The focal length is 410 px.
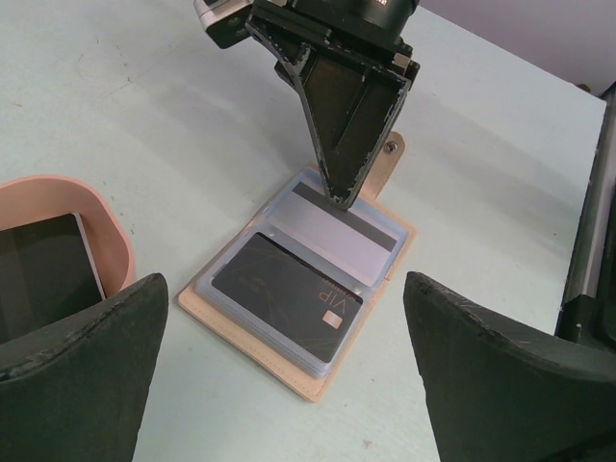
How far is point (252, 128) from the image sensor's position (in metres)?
0.349

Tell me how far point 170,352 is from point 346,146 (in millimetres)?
157

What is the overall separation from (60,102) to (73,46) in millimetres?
73

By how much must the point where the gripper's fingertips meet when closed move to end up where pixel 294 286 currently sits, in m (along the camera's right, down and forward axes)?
(-0.001, 0.017, 0.114)

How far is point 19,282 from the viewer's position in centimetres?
22.2

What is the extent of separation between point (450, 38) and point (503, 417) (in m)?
0.524

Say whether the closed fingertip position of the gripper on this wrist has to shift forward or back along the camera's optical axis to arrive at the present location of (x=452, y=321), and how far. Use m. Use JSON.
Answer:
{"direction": "back", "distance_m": 0.042}

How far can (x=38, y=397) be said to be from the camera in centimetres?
7.0

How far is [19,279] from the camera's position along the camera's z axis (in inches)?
8.77

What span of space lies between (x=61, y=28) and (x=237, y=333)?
0.328 m

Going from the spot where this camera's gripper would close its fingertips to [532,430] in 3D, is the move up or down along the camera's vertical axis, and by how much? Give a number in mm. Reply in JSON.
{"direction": "down", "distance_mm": 16}

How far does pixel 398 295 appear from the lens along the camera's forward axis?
0.292 meters

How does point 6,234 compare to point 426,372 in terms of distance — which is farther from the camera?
point 6,234

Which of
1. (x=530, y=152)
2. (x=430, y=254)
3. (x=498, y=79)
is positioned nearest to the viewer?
(x=430, y=254)

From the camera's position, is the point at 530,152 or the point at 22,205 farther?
the point at 530,152

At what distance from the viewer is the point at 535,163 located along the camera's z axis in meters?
0.411

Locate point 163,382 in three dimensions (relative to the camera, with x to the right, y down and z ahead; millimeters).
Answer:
(-81, 84, 226)

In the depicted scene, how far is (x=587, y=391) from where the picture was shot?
60mm

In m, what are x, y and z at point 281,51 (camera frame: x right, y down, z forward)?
(-0.015, -0.103, 0.236)

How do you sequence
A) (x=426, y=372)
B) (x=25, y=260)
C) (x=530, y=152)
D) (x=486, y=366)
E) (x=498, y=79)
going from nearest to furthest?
(x=486, y=366)
(x=426, y=372)
(x=25, y=260)
(x=530, y=152)
(x=498, y=79)

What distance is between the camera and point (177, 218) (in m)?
0.285

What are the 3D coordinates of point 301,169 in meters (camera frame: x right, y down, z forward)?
(-0.006, -0.050, 0.336)

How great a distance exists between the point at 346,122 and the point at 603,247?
0.271 meters

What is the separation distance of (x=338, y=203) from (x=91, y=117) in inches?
8.30

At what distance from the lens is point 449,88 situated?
1.475 feet

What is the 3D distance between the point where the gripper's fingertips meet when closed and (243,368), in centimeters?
11.4

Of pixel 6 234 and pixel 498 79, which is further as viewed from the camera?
pixel 498 79
